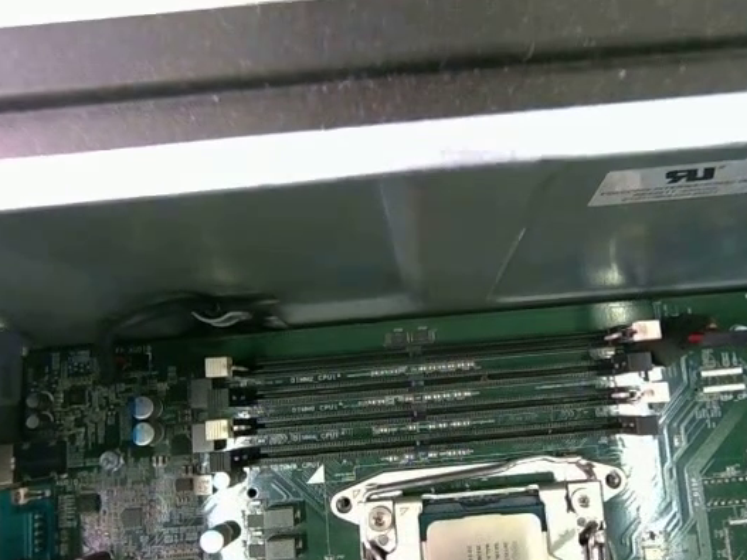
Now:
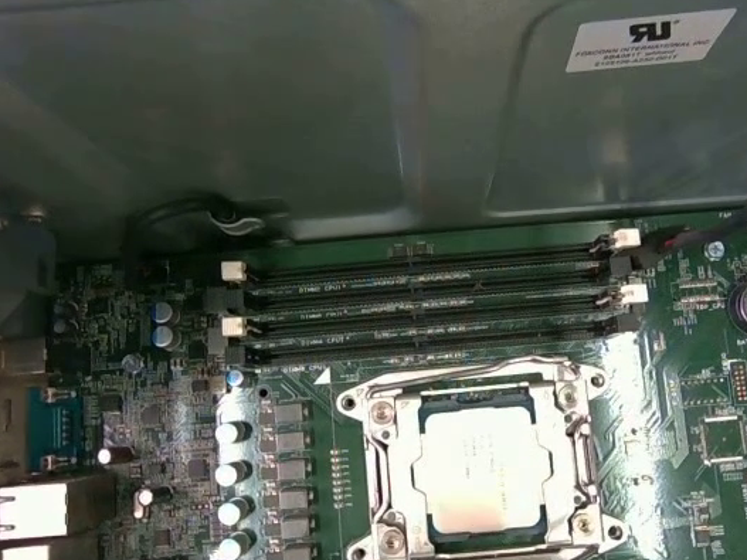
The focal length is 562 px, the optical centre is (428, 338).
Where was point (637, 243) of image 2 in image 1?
[658, 335]
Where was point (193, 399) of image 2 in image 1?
[177, 499]
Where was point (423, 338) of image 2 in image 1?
[424, 435]
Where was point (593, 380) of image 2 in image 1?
[608, 480]
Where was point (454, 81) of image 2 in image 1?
[458, 214]
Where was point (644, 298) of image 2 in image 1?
[665, 397]
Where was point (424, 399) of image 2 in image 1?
[425, 502]
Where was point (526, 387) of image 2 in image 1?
[536, 491]
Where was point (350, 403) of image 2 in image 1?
[346, 504]
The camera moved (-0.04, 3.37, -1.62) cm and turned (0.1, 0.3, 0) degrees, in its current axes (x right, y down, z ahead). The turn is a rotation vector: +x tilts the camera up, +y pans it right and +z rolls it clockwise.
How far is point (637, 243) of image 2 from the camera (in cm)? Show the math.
In image 1: (658, 335)
Lens distortion: small
Without the rotation = (658, 335) rotated by (-0.1, -0.3, 0) degrees = (655, 336)
Shift in y = 336 − 243 = 93 px
Pixels from centre = 336 − 338 = -2 px
Depth = (focal length × move down − pixels from centre × move ahead) ÷ shift = (562 × 3.37 − (-2) × (-1.62)) ÷ 93 = (1893.94 − 3.24) ÷ 93 = 1890.7 ÷ 93 = 20.3 cm
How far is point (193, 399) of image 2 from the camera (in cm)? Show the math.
In image 1: (177, 499)
Lens distortion: small
Without the rotation = (177, 499) rotated by (-0.1, -0.3, 0) degrees = (173, 500)
Shift in y = 500 − 399 = 101 px
Pixels from centre = 500 − 338 = 162 px
Depth = (focal length × move down − pixels from centre × move ahead) ÷ shift = (562 × 3.37 − 162 × (-1.62)) ÷ 101 = (1893.94 − (-262.44)) ÷ 101 = 2156.38 ÷ 101 = 21.4 cm
